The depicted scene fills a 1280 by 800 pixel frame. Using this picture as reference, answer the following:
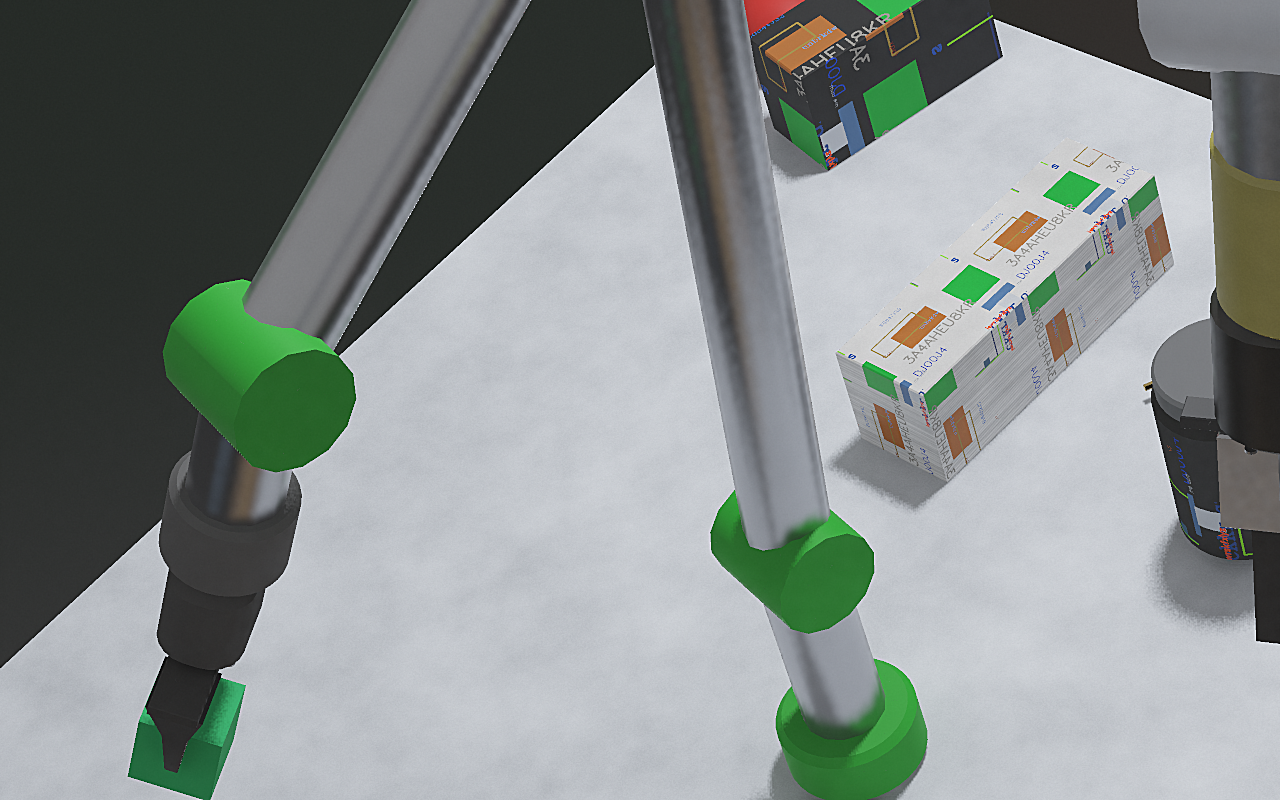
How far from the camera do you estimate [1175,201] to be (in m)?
2.350

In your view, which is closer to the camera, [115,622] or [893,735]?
[893,735]

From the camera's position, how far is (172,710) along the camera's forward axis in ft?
5.757

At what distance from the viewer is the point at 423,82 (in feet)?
5.464

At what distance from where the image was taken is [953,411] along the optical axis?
221.7 cm

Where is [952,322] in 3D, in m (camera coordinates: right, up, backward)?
(0.170, 0.042, -2.224)

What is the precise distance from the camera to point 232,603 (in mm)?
1740

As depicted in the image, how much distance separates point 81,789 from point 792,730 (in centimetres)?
41.3

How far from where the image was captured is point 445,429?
2370mm

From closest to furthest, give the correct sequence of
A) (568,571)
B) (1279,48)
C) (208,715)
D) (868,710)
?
(1279,48) → (208,715) → (868,710) → (568,571)

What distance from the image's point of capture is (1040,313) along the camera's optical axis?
2240mm

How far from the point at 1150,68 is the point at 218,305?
71.16 inches

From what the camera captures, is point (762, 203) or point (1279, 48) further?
point (762, 203)

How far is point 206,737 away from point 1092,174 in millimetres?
694

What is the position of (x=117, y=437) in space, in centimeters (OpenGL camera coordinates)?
(-42.9, -3.1, -336.5)

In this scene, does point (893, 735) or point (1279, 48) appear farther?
point (893, 735)

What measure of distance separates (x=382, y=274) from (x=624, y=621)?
1.236 m

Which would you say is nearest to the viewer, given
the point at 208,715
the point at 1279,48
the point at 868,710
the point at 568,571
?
the point at 1279,48

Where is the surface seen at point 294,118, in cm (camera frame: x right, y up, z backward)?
(-30.4, 24.7, -360.3)

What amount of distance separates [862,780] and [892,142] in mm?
507

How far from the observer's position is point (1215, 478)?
209.6cm

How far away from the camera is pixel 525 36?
11.816 ft

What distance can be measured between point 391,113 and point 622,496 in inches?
25.95
